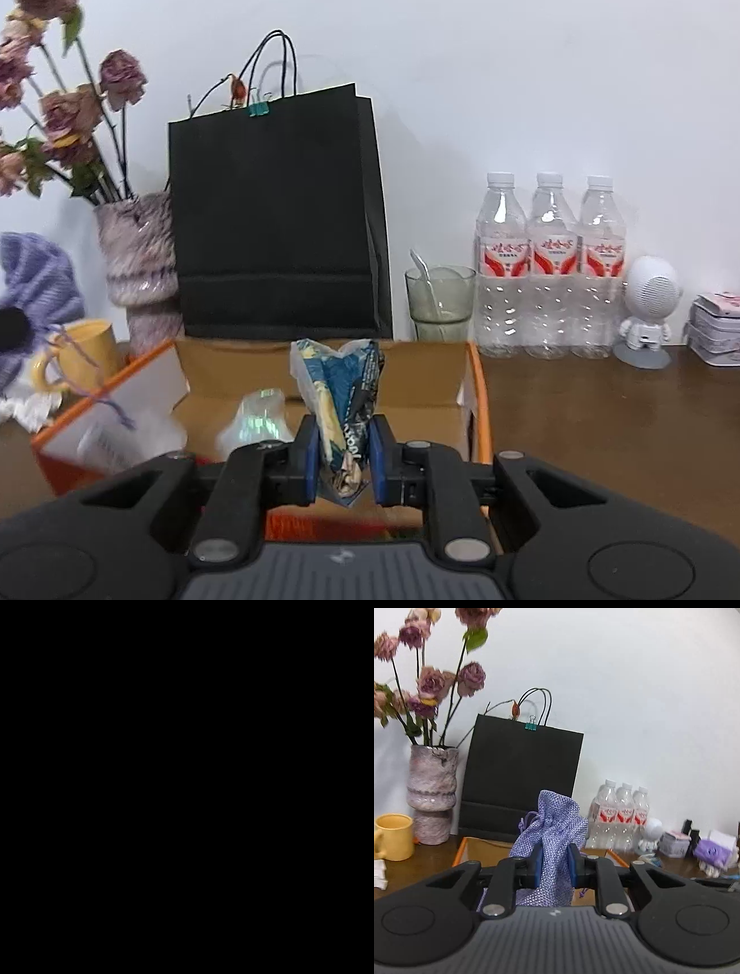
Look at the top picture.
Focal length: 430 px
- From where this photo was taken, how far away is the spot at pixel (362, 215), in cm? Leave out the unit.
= 42.9
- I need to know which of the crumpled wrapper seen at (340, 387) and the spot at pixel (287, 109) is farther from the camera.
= spot at pixel (287, 109)
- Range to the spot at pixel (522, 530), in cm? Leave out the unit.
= 6.7
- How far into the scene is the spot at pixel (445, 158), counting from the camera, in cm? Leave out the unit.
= 51.2
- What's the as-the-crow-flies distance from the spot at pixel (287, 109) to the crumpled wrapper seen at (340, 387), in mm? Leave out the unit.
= 388
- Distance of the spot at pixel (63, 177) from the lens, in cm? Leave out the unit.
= 46.9
